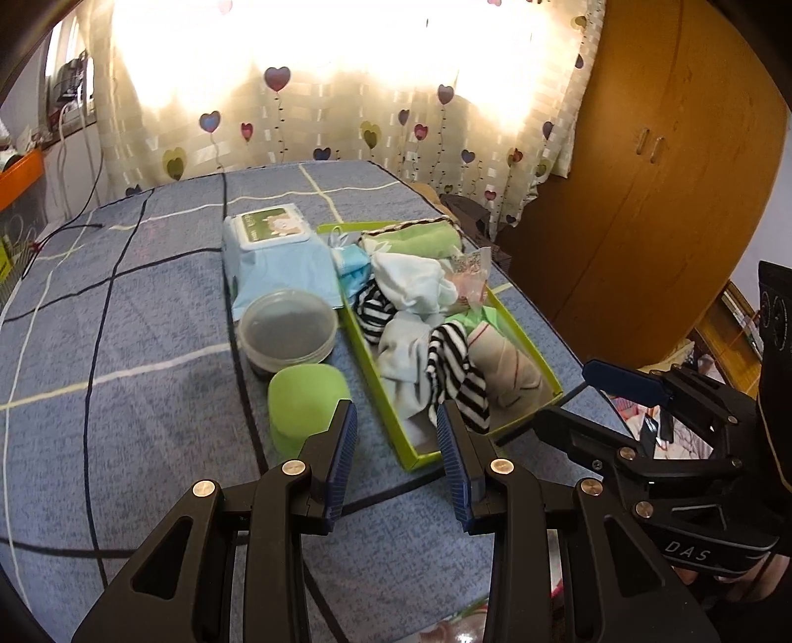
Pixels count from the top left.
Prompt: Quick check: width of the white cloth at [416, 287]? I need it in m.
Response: Roughly 0.048 meters.

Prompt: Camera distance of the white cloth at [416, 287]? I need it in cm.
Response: Roughly 24.1 centimeters.

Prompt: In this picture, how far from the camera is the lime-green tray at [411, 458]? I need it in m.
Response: Roughly 0.187 meters.

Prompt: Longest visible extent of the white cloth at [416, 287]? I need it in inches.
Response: Roughly 3.0 inches.

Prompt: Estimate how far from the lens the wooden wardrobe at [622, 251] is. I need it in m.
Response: Roughly 0.723 meters.

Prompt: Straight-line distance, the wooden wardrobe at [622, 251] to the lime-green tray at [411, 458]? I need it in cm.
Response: Roughly 94.3 centimeters.

